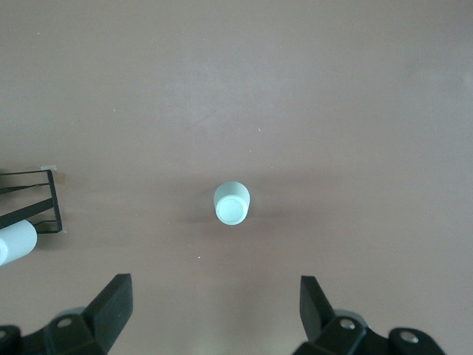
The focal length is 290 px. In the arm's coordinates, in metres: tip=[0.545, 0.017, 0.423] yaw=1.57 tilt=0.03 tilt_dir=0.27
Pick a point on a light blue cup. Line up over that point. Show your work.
Light blue cup: at (232, 195)
Spot straight below the gripper: (229, 177)
Gap right in the picture ≈ 0.006 m
Gap up in the picture ≈ -0.020 m
Picture right, in the arm's axes = (cos(yaw), sin(yaw)) = (cos(1.57), sin(1.57)) = (0.001, 1.000)
Picture up, in the arm's axes = (-sin(yaw), cos(yaw)) = (-1.000, 0.001)
Move = gap right × picture right + gap up × picture up = 0.006 × (0.001, 1.000) + (-0.020) × (-1.000, 0.001) = (0.020, 0.006) m
New position = tip + move = (0.545, 0.017) + (0.020, 0.006) = (0.565, 0.023) m
Distance to move = √(0.020² + 0.006²) = 0.021 m
Lined up already (within 0.02 m)? 0.021 ≥ 0.02, so no
